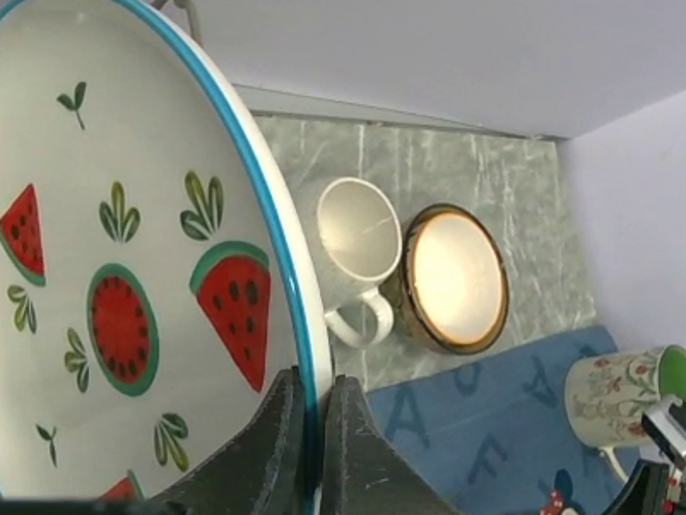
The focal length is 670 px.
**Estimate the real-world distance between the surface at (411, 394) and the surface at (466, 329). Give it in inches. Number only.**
3.0

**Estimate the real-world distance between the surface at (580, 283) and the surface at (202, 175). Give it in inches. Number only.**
28.1

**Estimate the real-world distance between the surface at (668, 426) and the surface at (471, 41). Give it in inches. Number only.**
13.0

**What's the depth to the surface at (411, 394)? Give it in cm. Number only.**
58.3

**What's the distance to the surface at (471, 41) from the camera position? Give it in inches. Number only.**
21.7

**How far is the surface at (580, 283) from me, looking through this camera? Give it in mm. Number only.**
807

